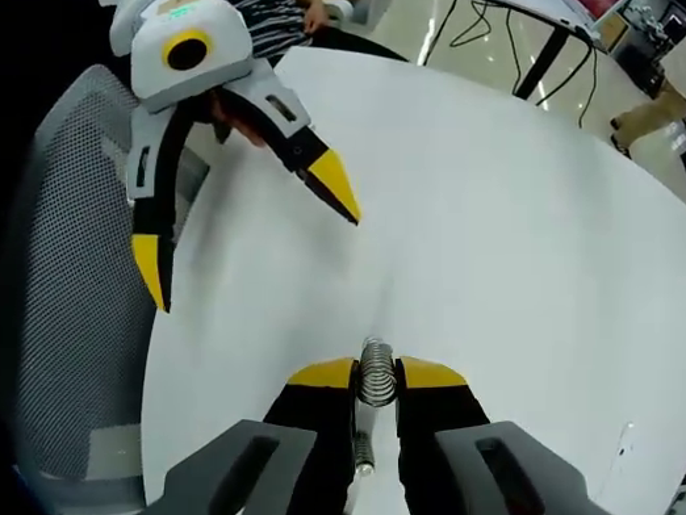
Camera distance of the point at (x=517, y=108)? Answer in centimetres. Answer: Around 29.1 centimetres
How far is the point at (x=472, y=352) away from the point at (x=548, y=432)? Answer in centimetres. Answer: Around 14.1 centimetres
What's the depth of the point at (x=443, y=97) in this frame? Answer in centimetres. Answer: Around 29.0 centimetres
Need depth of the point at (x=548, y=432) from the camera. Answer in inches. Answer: Around 7.1 inches
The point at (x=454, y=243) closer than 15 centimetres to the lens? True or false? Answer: False
